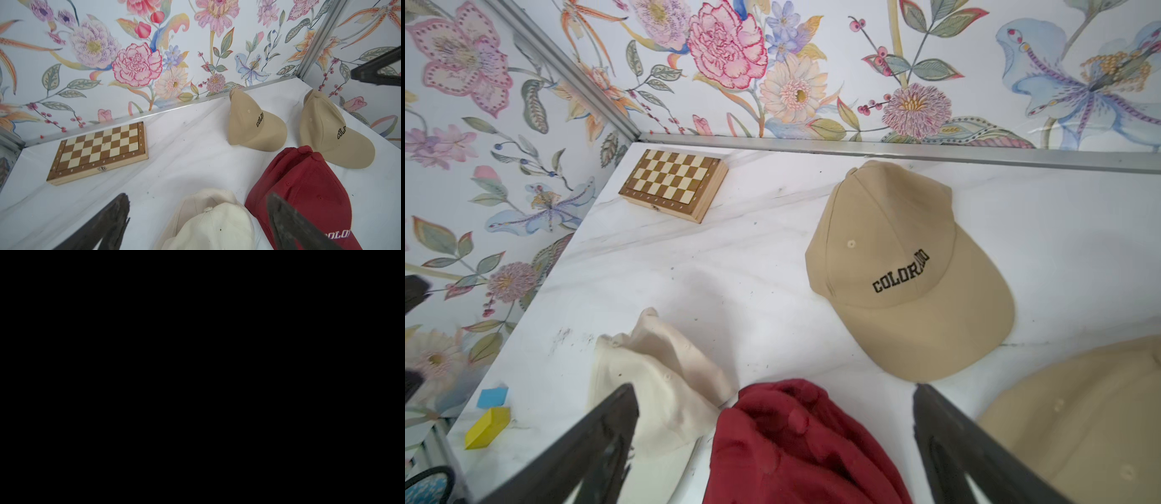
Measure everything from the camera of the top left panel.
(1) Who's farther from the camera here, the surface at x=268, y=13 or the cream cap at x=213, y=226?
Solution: the surface at x=268, y=13
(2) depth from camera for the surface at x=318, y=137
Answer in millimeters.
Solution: 404 millimeters
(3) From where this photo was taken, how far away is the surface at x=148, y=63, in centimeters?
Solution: 45.1 centimeters
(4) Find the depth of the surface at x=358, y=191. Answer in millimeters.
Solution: 358 millimeters
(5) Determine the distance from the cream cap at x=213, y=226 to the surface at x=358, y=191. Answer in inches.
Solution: 16.2 inches
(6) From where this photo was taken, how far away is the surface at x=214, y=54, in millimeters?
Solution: 516 millimeters
